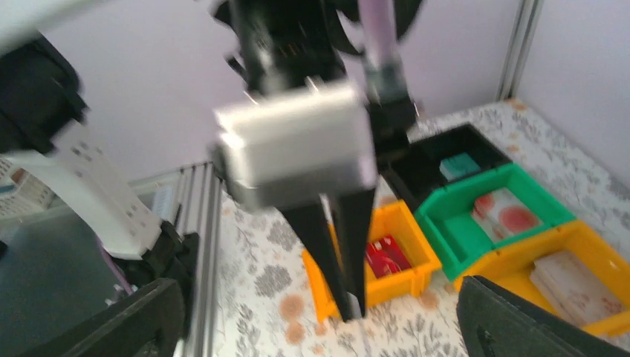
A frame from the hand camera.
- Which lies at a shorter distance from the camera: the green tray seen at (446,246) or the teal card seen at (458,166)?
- the green tray
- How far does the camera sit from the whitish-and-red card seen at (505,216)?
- 0.484 meters
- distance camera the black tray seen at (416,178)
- 0.618 meters
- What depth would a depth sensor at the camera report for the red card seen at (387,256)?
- 0.496 meters
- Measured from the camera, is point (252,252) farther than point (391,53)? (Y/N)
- Y
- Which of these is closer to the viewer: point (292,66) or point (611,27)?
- point (292,66)
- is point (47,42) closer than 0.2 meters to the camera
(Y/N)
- N
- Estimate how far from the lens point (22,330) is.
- 0.548 meters
